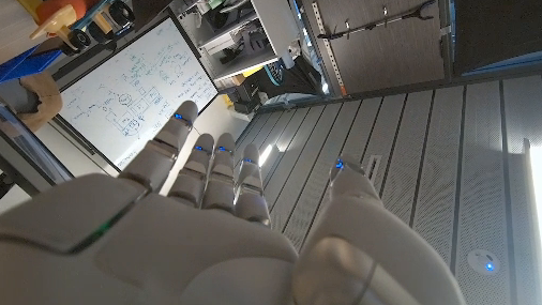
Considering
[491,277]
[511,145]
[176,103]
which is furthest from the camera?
[176,103]

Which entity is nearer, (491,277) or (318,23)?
(491,277)

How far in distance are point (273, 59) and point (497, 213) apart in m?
1.559

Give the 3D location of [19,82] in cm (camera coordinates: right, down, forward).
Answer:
(-137.9, -35.4, 128.3)

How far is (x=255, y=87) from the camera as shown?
240.5 cm

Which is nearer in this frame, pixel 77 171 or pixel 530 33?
pixel 530 33

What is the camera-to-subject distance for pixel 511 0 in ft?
4.514

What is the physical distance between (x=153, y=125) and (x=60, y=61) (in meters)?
0.653

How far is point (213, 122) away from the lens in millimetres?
2407

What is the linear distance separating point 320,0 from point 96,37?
5.279 feet

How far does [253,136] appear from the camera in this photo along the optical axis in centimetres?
260.8

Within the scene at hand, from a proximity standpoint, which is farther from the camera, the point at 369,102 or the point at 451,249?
the point at 369,102

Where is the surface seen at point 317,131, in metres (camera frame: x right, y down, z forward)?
(0.422, -0.181, 2.156)

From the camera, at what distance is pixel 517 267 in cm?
99.1

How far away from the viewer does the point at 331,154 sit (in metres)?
1.884

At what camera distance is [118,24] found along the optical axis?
0.629 meters

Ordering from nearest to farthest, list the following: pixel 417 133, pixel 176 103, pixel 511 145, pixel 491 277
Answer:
pixel 491 277, pixel 511 145, pixel 417 133, pixel 176 103

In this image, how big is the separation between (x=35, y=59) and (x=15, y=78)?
0.143 m

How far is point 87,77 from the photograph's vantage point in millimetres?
1546

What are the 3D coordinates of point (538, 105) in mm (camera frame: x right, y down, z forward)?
(1536, -251, 1389)

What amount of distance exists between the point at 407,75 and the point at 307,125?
87.9cm

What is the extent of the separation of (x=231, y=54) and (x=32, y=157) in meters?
1.934

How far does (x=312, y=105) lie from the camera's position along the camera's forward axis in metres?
2.445
